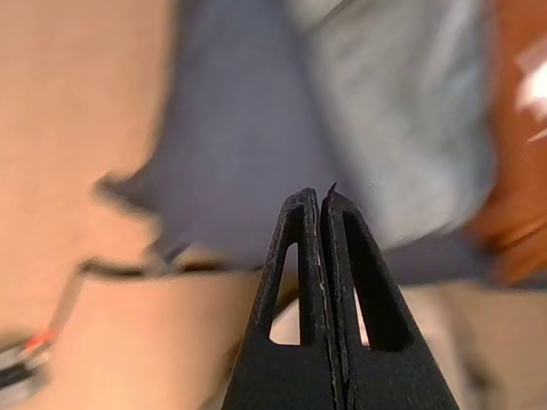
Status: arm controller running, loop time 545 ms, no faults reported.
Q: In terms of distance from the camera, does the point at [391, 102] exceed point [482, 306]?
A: No.
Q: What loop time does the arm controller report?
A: 545 ms
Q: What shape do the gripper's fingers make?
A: They are long and tapered, narrowing to a point where they meet, with slots cut through them.
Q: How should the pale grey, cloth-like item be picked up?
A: Pinch a loose edge or fold gently and lift slowly, so whatever lies next to it isn't dragged along.
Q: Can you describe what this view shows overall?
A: A black two-fingered gripper points into the scene from the bottom of the picture. Beyond it, out of focus, are soft-looking patches of slate blue, pale grey and rusty orange-brown over a tan surface. A dark, cord-like strip and a small item with a bright red-orange part can be seen toward the lower left.
